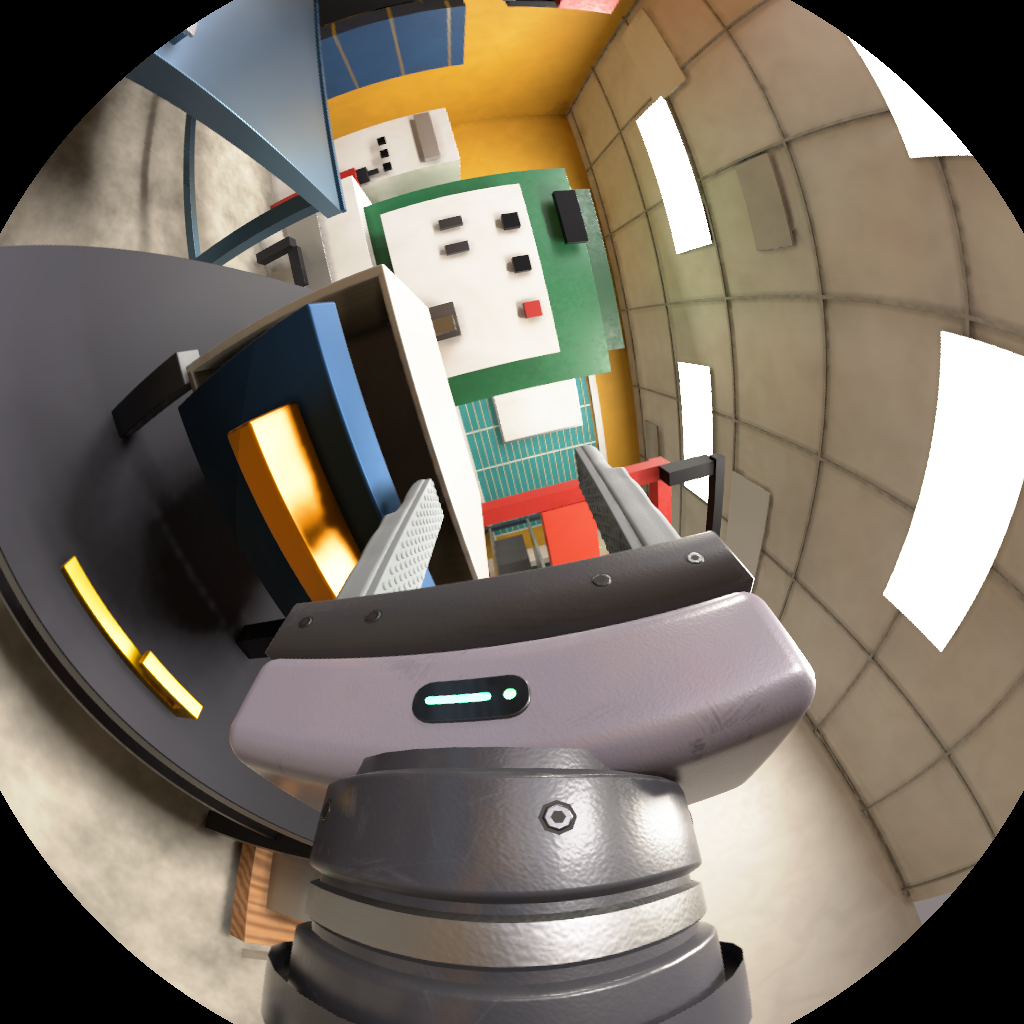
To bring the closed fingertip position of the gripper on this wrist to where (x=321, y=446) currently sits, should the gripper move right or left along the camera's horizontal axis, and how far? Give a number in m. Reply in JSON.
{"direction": "left", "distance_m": 0.089}

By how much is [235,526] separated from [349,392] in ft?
0.548

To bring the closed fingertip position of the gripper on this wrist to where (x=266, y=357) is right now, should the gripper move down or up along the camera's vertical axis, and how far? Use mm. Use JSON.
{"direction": "up", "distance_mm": 61}

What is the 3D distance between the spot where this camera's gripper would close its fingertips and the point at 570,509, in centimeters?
143.5

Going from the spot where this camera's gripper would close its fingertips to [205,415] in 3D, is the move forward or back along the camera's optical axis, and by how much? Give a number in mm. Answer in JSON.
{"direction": "back", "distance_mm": 22}

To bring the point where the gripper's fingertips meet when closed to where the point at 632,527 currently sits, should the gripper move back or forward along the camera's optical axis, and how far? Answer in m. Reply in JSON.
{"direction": "back", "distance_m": 0.084}

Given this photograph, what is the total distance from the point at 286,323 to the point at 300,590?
0.612ft

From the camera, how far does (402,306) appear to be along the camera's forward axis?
21.8 cm

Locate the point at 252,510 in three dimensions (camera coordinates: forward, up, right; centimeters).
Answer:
(19.4, 0.1, -17.7)

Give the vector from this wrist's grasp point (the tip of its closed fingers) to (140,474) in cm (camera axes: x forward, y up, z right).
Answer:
(1.7, 2.1, -35.7)

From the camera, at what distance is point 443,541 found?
1.453 feet

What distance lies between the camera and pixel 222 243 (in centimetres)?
70.6

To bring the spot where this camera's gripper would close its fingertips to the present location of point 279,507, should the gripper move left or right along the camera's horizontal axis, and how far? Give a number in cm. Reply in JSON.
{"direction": "left", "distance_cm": 10.1}

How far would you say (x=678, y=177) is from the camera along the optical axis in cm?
182.1

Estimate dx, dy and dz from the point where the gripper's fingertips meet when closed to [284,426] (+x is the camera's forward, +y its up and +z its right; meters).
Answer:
(-0.052, 0.023, -0.100)

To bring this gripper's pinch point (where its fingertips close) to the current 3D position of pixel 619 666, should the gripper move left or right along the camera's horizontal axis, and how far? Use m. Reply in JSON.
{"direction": "right", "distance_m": 0.019}

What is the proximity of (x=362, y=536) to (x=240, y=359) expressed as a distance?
121 millimetres

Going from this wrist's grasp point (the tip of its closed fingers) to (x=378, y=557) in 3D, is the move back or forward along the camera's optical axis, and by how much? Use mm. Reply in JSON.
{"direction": "back", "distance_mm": 68}

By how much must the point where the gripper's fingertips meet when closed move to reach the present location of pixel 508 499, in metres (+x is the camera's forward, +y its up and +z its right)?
(1.409, 0.041, -0.013)

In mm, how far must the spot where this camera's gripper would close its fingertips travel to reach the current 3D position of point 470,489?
237
